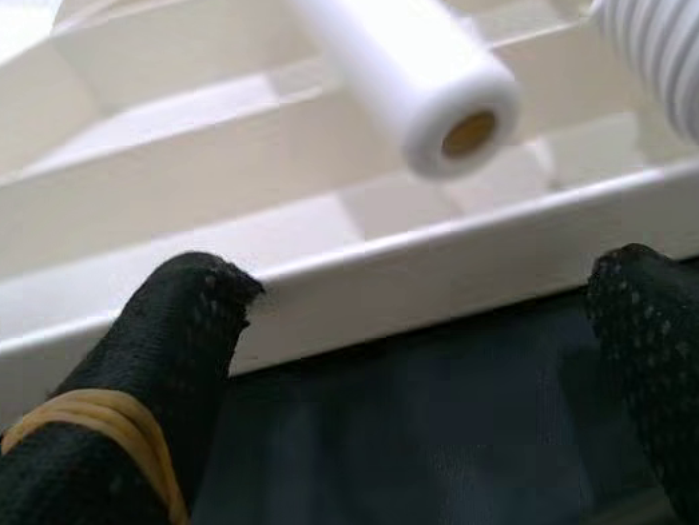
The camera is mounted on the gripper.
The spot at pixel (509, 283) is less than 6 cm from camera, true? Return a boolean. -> false
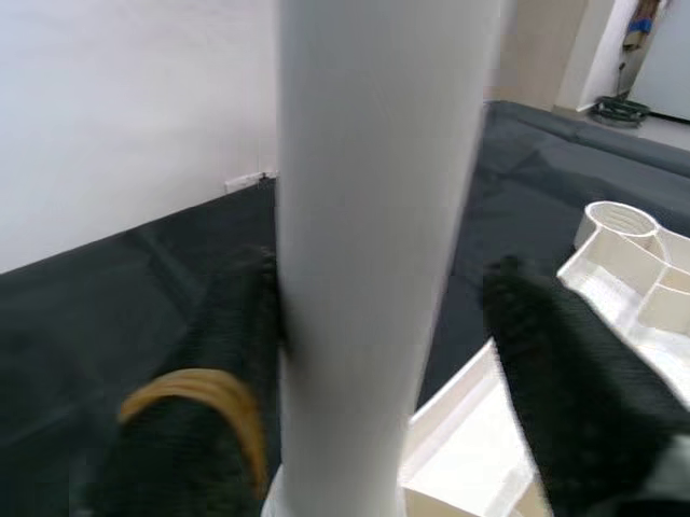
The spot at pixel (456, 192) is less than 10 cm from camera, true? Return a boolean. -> true
